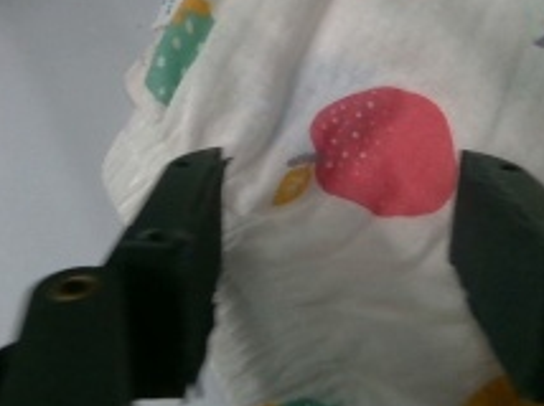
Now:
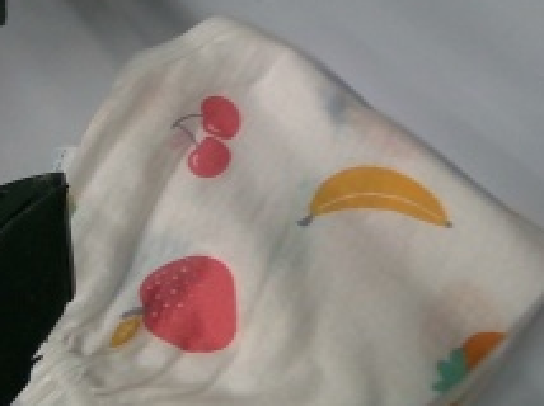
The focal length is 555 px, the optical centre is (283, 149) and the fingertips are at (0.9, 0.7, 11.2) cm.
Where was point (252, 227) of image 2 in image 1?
[475, 42]
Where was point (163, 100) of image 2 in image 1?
out of view
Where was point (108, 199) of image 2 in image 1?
[261, 5]
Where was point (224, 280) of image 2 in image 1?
[430, 120]
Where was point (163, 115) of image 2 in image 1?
out of view
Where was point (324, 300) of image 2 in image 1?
out of view
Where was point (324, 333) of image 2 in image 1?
out of view
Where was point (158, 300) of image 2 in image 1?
[335, 146]
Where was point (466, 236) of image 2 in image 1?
out of view
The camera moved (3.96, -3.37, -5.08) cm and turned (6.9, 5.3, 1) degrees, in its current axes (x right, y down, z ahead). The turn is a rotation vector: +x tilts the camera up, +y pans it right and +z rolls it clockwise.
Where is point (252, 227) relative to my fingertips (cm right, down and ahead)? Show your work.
In image 1: (475, 42)
Lens distortion: small
With the camera's turn undone = (475, 42) rotated by (-6.9, -5.3, -1) degrees = (415, 109)
Parallax in x = 415 - 252 = 163 px
Pixels from centre = 415 - 283 = 132 px
Depth = (focal length * move right - pixels from centre * move ahead) / parallax = (555 * 3.96 - 132 * (-5.08)) / 163 = (2197.8 - (-670.56)) / 163 = 2868.36 / 163 = 17.6 cm
Right of the camera = (x - centre x) * depth / focal length = (252 - 283) * 17.6 / 555 = -1.0 cm
Down from the camera = (y - centre y) * depth / focal length = (227 - 149) * 17.6 / 555 = 2.5 cm
From the fingertips = (right, down, depth) - fingertips = (-1.0, 2.5, 17.6) - (0.9, 0.7, 11.2) = (-1.9, 1.8, 6.4) cm
Is that point where the fingertips would close? no
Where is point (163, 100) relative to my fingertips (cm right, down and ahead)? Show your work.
In image 1: out of view, so can't triangulate
Depth: about 19.4 cm
Right of the camera = (x - centre x) * depth / focal length = (163 - 283) * 19.4 / 555 = -4.2 cm
Down from the camera = (y - centre y) * depth / focal length = (100 - 149) * 19.4 / 555 = -1.7 cm
From the fingertips = (right, down, depth) - fingertips = (-4.2, -1.7, 19.4) - (0.9, 0.7, 11.2) = (-5.1, -2.4, 8.2) cm
Is that point where the fingertips would close? no
